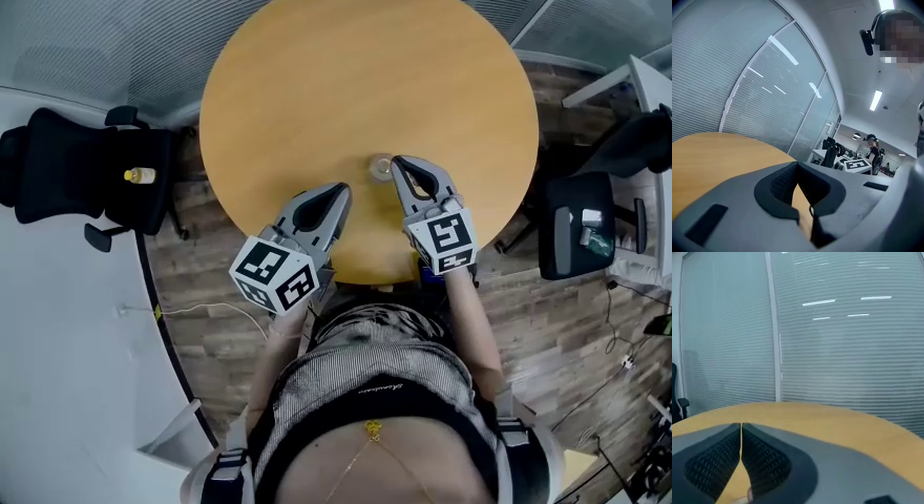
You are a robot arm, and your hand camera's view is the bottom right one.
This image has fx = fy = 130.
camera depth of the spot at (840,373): 32.4in
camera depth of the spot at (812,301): 30.0in
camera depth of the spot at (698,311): 34.2in
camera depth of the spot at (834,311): 29.9in
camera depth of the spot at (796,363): 33.5in
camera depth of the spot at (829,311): 30.1in
